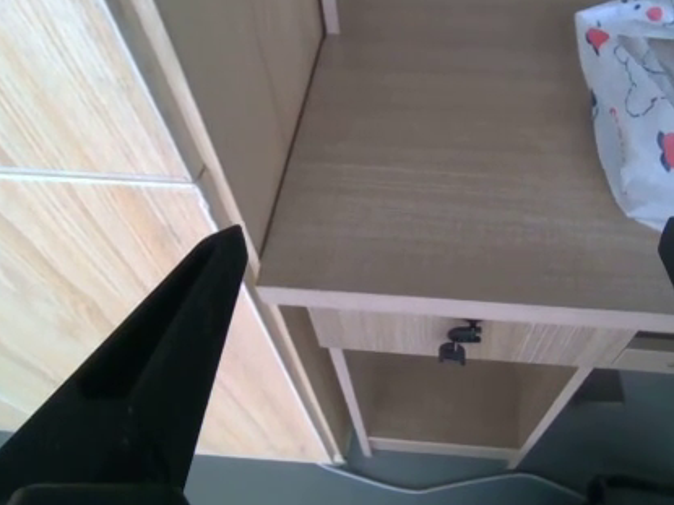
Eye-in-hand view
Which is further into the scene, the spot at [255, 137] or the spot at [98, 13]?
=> The spot at [255, 137]
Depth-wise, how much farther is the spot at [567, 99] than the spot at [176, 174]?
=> 0.177 metres
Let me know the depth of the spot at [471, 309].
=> 0.391 metres
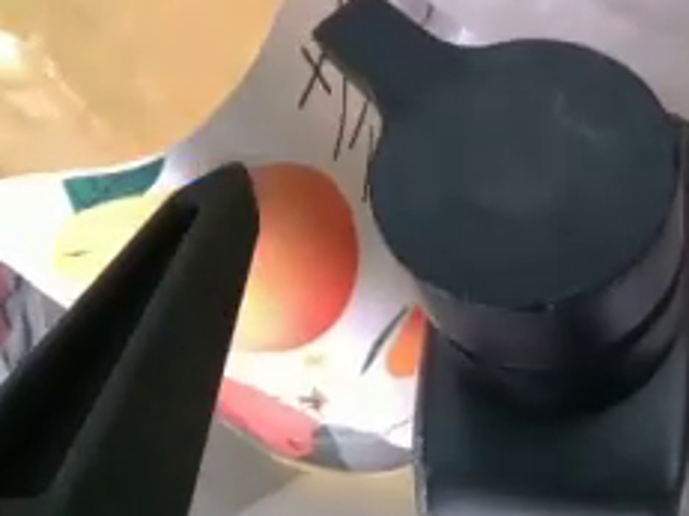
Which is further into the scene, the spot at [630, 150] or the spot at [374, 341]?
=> The spot at [374, 341]
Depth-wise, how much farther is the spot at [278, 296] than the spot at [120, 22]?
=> 0.034 metres
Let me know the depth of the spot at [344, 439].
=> 0.186 metres
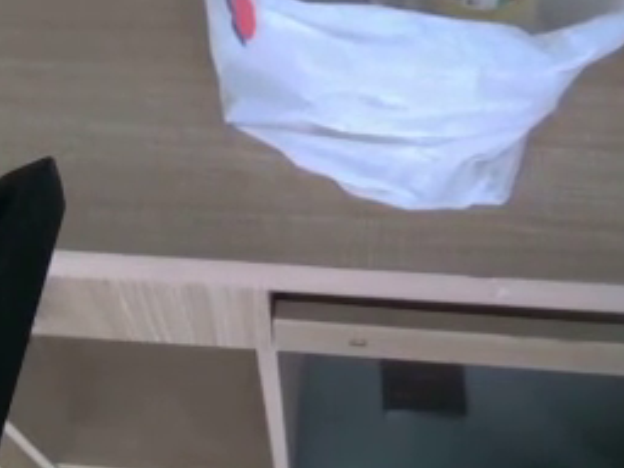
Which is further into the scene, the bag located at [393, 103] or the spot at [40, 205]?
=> The bag located at [393, 103]
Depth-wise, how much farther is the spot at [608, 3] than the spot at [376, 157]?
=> 0.069 metres
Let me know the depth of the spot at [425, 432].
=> 1.065 metres
